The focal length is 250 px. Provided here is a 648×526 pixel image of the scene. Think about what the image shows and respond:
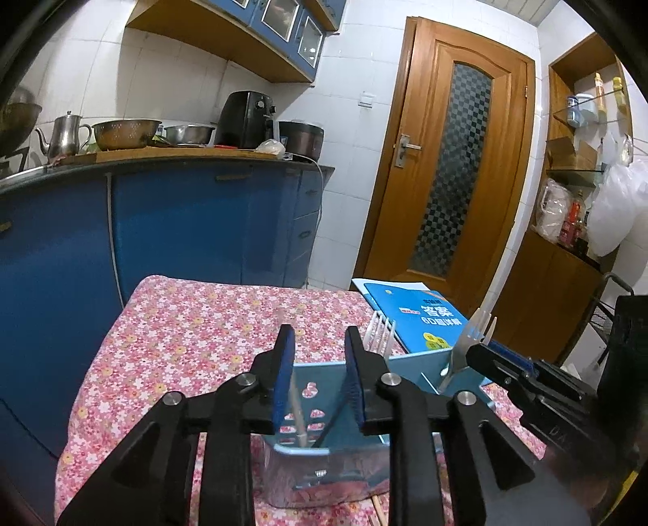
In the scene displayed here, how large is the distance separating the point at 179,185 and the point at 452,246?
4.428ft

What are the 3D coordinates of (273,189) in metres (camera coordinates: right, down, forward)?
(-0.184, -0.301, 0.884)

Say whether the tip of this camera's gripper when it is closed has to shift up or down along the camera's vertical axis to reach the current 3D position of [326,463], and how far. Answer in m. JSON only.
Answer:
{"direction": "down", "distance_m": 0.056}

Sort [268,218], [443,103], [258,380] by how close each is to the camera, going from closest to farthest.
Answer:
[258,380] < [268,218] < [443,103]

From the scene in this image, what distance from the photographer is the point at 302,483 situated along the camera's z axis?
0.10 meters

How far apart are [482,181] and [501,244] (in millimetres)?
394

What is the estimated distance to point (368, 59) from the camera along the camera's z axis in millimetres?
1073

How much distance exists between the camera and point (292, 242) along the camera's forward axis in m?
1.22

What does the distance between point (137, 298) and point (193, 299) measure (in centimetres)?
9.1

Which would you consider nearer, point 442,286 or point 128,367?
point 128,367

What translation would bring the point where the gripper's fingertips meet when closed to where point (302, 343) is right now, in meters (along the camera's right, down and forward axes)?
(-0.026, 0.058, 0.176)

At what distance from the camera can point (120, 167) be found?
0.30m

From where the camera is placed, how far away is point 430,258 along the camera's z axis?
53.16 inches

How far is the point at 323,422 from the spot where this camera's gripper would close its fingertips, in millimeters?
84

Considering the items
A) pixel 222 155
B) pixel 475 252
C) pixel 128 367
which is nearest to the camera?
pixel 128 367

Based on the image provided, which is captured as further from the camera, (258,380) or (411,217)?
(411,217)

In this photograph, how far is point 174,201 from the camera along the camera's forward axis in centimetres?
46.3

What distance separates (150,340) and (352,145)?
1393 millimetres

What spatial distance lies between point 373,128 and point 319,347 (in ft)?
4.37

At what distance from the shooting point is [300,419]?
0.443 ft

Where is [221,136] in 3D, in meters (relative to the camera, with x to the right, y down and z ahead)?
(-0.442, -0.578, 0.905)

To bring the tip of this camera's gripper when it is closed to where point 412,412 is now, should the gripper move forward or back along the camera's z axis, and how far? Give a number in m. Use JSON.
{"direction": "back", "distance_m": 0.070}

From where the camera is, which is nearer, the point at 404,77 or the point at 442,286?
the point at 404,77

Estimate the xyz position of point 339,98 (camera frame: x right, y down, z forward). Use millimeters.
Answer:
(99, -1014, 1222)

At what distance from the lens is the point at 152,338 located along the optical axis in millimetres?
242

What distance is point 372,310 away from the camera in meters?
0.42

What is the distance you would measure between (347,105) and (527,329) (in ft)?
5.08
